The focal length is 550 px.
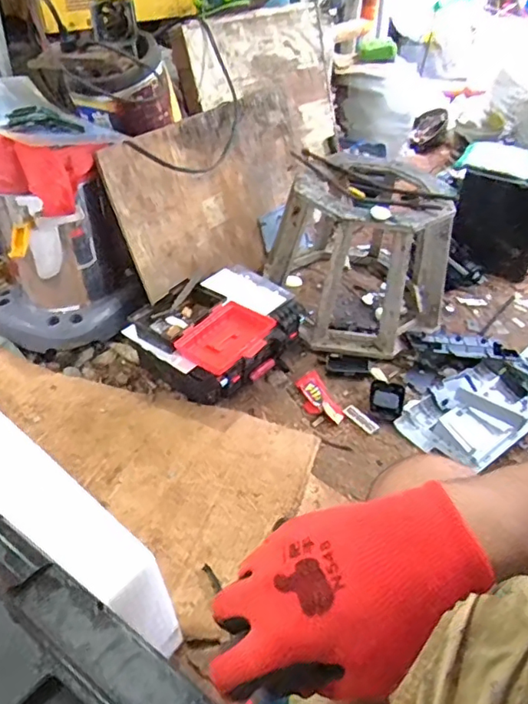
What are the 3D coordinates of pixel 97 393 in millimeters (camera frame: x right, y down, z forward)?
(-378, 95, 1242)

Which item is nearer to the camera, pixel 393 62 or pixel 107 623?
pixel 107 623

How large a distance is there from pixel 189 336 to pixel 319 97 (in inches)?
36.41

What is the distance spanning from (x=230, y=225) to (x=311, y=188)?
0.310 m

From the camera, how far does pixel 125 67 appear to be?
3.974ft

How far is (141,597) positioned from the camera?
617mm

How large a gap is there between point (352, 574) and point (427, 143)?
2.332 meters

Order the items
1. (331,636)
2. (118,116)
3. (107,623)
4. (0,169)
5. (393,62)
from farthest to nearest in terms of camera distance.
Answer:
(393,62) > (118,116) > (0,169) > (107,623) > (331,636)

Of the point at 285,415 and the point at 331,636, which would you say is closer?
the point at 331,636

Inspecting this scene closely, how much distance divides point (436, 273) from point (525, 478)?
1117 millimetres

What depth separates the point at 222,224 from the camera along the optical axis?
148.2 cm

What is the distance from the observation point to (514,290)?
5.467 feet

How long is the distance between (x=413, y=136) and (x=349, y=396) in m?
1.453

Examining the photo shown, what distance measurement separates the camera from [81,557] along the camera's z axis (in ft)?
2.050

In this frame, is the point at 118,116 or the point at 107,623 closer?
the point at 107,623

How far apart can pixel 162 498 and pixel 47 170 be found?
686mm

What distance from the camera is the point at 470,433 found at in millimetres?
1167

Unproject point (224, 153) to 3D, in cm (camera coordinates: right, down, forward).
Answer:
(-10.3, -51.5, 142.4)

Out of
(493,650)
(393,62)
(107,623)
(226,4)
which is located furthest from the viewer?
(393,62)

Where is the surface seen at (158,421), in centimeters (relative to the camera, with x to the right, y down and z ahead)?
(-22.7, 15.0, 118.3)

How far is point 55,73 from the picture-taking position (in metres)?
1.272

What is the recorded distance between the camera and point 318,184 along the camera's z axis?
1.286m

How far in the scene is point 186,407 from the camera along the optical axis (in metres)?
1.203
